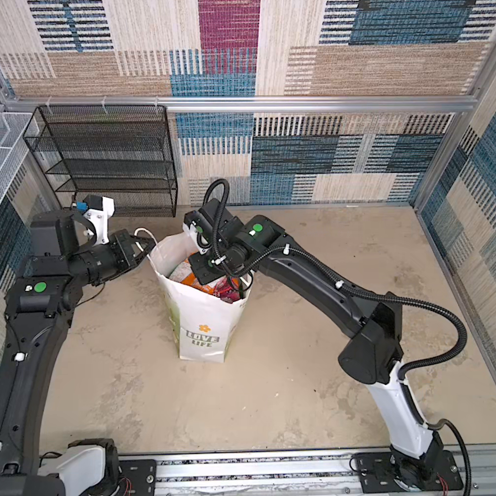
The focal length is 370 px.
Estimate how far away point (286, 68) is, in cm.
92.8
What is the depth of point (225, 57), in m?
0.900
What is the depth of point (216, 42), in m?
0.868
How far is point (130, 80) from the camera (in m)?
0.933
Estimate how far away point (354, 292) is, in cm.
55.0
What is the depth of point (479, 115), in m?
0.987
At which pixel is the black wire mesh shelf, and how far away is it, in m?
(80, 152), 1.106 m
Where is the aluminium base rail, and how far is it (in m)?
(315, 489), 0.741 m
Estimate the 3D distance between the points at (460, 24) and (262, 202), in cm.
69.0
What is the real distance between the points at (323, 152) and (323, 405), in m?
0.713
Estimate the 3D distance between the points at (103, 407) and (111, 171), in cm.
68.0
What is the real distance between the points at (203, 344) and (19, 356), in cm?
43.7
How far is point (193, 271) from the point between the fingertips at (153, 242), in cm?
9.9
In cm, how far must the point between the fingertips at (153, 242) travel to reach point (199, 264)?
10.1
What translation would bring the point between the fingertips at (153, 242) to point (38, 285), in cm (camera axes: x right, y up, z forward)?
-11.1, -5.8, -21.9
